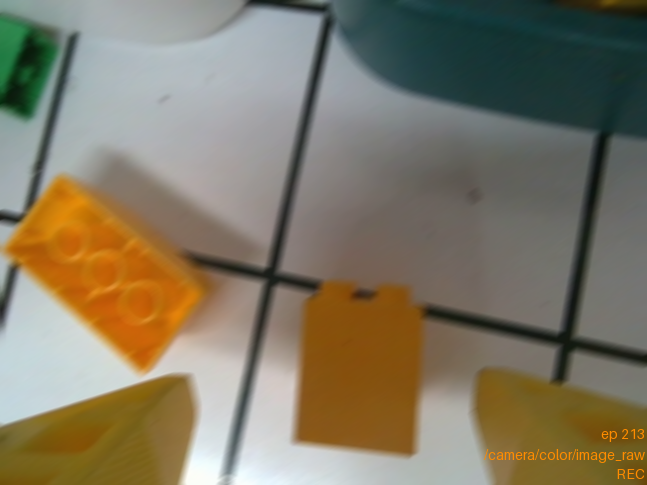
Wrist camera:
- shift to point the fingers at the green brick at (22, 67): Left 11.5 centimeters; up 6.6 centimeters
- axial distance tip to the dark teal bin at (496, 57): 2.8 centimeters
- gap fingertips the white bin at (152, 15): 12.7 centimeters
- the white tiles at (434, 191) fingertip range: 7.7 centimeters
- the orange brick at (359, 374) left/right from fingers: Right 0.7 centimeters
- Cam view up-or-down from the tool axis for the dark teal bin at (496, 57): Up
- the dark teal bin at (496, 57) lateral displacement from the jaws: Right 3.6 centimeters
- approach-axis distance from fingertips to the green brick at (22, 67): 9.4 centimeters
